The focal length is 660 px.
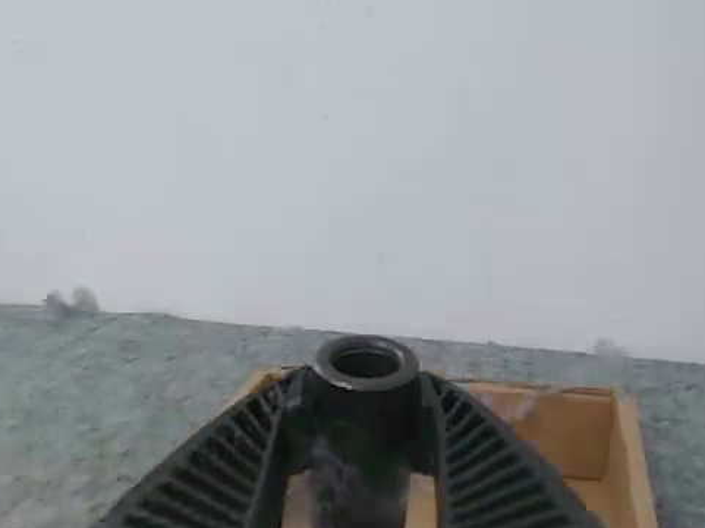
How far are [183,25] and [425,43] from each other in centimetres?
15.9

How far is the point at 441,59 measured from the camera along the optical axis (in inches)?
14.84

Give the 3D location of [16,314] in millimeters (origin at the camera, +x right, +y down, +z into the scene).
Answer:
(-274, 41, 559)

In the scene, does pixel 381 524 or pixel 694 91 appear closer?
pixel 381 524

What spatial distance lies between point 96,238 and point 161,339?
10.0cm

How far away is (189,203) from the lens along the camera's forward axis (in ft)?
1.56

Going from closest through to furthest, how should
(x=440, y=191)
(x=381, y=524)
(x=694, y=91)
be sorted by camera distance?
1. (x=381, y=524)
2. (x=694, y=91)
3. (x=440, y=191)

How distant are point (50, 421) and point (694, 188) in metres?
0.38

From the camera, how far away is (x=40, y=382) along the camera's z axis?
0.44 meters

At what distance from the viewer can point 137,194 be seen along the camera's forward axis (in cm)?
49.0

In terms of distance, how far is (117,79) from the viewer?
46.0 centimetres

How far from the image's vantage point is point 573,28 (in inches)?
13.67

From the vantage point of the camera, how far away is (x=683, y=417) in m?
0.33

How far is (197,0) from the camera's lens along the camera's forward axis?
417mm

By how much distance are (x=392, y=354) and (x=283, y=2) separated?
32.9 cm

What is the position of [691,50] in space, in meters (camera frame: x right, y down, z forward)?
(0.175, -0.110, 0.332)

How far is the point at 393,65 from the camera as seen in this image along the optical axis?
1.274 feet

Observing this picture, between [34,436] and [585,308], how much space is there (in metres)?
0.33

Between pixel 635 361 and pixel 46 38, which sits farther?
pixel 46 38

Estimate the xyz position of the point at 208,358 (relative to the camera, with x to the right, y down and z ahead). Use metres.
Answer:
(-0.096, 0.063, 0.451)

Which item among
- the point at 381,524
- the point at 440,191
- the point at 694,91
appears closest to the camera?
the point at 381,524

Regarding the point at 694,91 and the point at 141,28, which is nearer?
the point at 694,91

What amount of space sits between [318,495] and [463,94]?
0.30 metres
